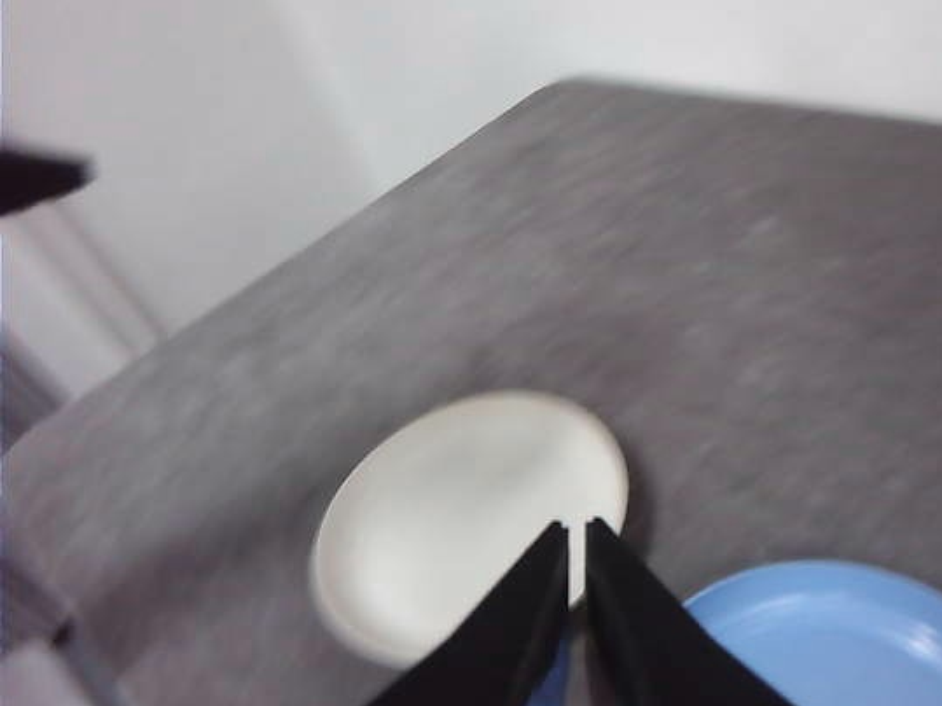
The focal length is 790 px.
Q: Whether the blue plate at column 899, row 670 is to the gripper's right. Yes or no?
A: yes
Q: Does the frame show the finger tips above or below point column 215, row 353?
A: The finger tips appear below point column 215, row 353 in the frame.
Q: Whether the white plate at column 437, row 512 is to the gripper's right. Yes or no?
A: no
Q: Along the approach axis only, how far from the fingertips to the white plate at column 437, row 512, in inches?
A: 13.5 in.
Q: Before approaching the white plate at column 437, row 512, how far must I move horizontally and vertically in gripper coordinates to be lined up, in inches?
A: It's 3.5 in left and 8.3 in down.
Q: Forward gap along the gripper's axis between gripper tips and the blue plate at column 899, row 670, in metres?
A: I'd say 0.193 m.
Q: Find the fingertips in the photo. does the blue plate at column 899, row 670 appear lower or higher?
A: The blue plate at column 899, row 670 is lower in the photo.
